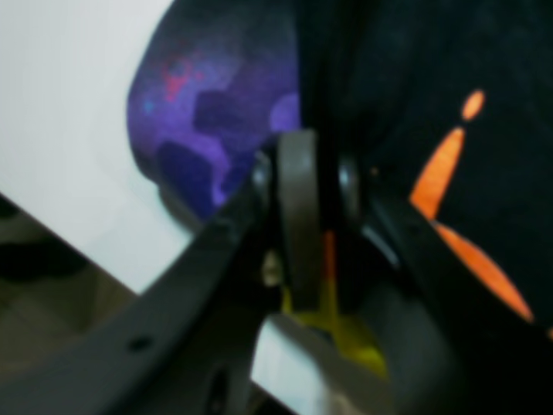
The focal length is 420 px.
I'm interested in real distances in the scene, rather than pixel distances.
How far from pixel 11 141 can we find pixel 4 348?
3.789 feet

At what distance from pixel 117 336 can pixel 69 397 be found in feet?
0.04

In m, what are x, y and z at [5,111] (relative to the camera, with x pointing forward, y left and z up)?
(0.197, 0.117, 0.042)

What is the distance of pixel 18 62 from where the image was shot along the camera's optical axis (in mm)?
199

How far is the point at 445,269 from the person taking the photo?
0.07 metres

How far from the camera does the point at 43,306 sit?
1102 mm

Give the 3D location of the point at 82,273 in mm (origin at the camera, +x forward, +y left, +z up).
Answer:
(1073, 459, -156)

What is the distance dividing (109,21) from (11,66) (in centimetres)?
5.1

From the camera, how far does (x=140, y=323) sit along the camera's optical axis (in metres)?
0.06

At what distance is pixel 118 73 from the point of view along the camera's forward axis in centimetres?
18.1

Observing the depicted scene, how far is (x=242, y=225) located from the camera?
0.286ft

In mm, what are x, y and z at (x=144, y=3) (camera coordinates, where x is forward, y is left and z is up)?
(180, 54, 85)

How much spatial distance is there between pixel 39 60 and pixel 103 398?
0.19 meters

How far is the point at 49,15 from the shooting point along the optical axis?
196 millimetres

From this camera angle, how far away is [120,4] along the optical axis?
0.18 metres

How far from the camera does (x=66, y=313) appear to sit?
1076 millimetres
